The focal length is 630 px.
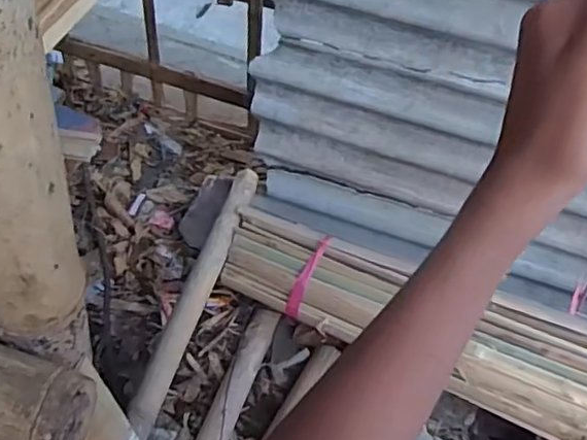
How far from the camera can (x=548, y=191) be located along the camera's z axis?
30.9 centimetres

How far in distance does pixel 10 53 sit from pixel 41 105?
0.049 meters

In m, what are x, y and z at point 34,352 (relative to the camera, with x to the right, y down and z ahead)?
(-0.229, 0.118, 0.531)

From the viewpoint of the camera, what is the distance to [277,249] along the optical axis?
104.6 cm

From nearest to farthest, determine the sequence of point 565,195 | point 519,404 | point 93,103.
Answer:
point 565,195 < point 519,404 < point 93,103

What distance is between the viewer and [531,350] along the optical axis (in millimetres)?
924

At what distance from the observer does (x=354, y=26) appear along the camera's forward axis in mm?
981

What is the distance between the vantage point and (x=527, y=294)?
1.128 m

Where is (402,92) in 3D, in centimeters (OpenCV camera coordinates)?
(16.6, -19.9, 101.2)

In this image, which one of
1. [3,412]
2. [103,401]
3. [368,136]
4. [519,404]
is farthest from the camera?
[368,136]

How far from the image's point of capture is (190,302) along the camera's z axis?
99.0 cm

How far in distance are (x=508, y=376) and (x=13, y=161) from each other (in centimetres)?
78.1

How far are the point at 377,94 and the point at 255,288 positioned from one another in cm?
37.9

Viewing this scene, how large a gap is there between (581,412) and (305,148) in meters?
0.583

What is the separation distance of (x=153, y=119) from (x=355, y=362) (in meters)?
1.189

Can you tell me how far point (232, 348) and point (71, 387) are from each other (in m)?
0.614

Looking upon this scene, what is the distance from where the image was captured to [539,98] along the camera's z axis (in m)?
0.303

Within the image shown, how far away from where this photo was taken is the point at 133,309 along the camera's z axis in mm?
1121

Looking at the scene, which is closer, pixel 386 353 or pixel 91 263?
pixel 386 353

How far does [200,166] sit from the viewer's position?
138.8 centimetres

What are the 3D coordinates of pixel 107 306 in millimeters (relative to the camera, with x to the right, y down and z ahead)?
(-338, 157, 1105)

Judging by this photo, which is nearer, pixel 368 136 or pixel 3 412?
pixel 3 412

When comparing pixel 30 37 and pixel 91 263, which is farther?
pixel 91 263
